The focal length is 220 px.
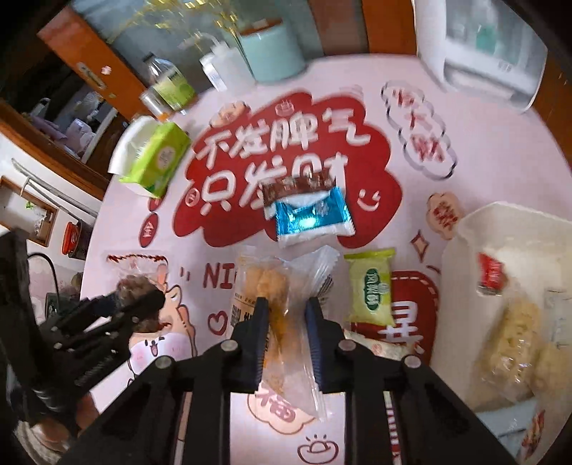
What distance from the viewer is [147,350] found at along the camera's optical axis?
0.256 m

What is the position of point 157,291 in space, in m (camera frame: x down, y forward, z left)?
(0.038, 0.158, 0.109)

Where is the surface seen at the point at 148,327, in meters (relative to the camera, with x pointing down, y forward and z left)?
(0.067, 0.146, 0.114)

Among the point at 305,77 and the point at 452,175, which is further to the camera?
the point at 305,77

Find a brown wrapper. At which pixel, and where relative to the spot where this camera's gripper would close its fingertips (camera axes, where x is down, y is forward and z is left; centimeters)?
(297, 186), offset (-10.5, 11.6, -1.1)

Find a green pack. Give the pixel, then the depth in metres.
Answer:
[372, 286], 0.186 metres

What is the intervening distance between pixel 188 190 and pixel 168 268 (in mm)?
129

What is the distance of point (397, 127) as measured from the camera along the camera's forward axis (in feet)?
0.808

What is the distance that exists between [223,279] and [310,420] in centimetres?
19.0

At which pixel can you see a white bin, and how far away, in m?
[465,229], 0.124 m

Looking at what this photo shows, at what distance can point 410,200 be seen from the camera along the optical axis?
0.700 feet

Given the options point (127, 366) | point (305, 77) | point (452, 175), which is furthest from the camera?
point (305, 77)

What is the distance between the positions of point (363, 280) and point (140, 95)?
0.734m

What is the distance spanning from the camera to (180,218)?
0.308 m

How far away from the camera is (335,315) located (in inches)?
7.91

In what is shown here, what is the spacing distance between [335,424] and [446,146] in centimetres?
36.5

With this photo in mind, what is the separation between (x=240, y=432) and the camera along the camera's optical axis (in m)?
0.185

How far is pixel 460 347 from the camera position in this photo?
0.100 metres

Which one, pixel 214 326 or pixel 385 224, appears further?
pixel 214 326

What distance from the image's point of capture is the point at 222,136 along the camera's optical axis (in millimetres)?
343

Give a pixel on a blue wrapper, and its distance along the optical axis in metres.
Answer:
[311, 218], 0.219 metres
